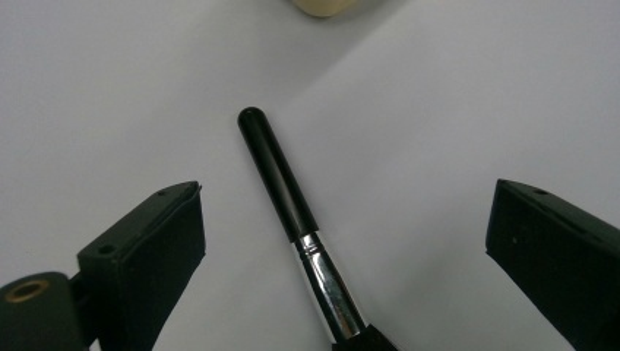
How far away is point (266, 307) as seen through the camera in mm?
168

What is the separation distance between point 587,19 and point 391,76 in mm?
119

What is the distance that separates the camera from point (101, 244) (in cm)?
6.2

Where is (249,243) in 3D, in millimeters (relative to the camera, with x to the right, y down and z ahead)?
(-34, 38, 176)

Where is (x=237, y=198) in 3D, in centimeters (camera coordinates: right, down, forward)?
(-4.2, 1.3, 18.2)

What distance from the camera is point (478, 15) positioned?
0.192 meters

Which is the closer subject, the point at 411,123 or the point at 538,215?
the point at 538,215

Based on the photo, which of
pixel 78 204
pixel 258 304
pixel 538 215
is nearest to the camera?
pixel 538 215

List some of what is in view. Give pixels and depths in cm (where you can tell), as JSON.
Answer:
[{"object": "cream cup", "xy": [322, 5]}, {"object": "silver ferrule", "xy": [329, 285], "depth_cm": 15.1}, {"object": "brush", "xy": [293, 220], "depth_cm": 16.2}, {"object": "white table", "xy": [468, 116], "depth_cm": 18.0}]

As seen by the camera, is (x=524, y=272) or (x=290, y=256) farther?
(x=290, y=256)

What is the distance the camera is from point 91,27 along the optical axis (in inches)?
8.52

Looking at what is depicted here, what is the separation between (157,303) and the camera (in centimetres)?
7.1

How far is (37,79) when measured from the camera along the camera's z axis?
0.211 metres

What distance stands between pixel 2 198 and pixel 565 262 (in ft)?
0.912

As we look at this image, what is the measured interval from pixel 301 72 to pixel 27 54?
19.1 centimetres

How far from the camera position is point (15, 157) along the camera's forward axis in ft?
0.658

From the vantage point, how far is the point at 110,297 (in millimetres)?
59

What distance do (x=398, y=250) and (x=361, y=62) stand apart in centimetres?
11.3
